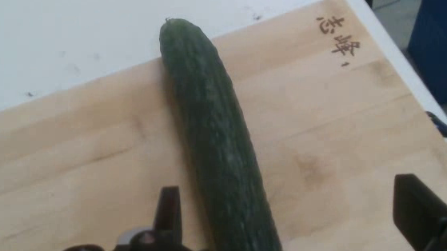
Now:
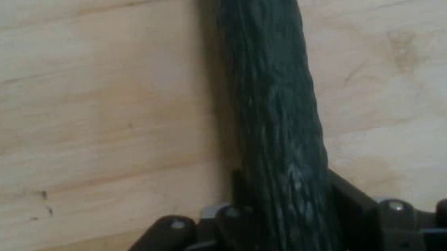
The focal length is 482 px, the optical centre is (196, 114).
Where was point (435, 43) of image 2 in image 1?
[333, 162]
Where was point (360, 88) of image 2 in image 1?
[280, 206]
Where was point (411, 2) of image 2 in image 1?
[312, 131]
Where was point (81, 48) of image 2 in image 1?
[64, 200]
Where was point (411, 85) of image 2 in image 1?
[318, 198]
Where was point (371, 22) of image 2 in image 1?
[284, 151]
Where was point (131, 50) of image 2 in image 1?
[103, 197]
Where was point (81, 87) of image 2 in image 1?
[65, 234]
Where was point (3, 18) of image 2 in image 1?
[1, 184]
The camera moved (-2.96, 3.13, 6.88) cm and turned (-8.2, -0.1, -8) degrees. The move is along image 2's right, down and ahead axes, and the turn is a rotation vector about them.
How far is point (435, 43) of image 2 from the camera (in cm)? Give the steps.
In image 1: (333, 162)
Lens distortion: small
Corrected for the turn = (333, 162) rotated by (8.2, 0.1, 8) degrees = (330, 112)
Parallax in x = 330 − 435 = -105 px
Pixels from centre = 330 − 196 = 134 px
Depth = (focal length × move right − pixels from centre × move ahead) / parallax = (482 × (-2.96) − 134 × 6.88) / (-105) = (-1426.72 − 921.92) / (-105) = -2348.64 / (-105) = 22.4 cm
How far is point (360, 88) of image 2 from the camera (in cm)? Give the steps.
In image 1: (280, 206)
Lens distortion: small
Corrected for the turn = (280, 206) rotated by (8.2, 0.1, 8) degrees = (271, 147)
Parallax in x = 271 − 360 = -89 px
Pixels from centre = 271 − 196 = 75 px
Depth = (focal length × move right − pixels from centre × move ahead) / parallax = (482 × (-2.96) − 75 × 6.88) / (-89) = (-1426.72 − 516) / (-89) = -1942.72 / (-89) = 21.8 cm
